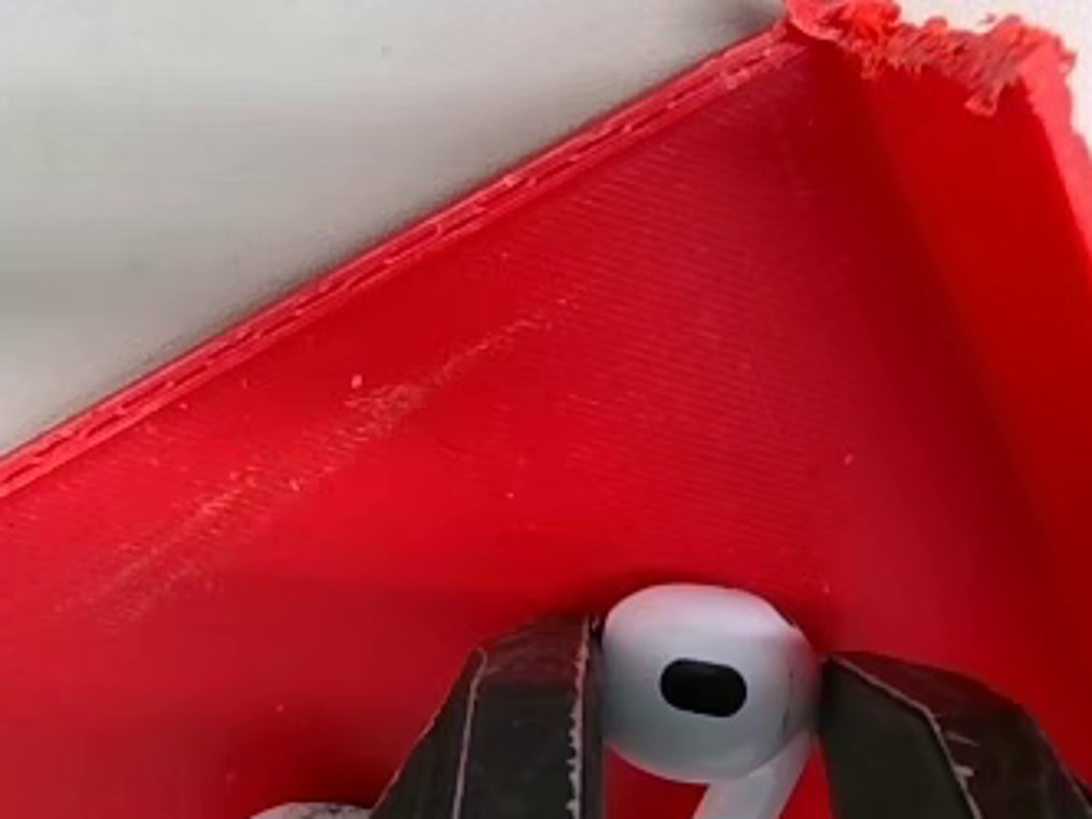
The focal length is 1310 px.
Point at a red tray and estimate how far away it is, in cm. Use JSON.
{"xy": [794, 333], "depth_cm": 9.6}
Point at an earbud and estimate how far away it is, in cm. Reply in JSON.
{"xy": [705, 672], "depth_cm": 9.7}
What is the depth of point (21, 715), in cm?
10.4
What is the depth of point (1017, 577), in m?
0.106
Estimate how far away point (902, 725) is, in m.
0.082
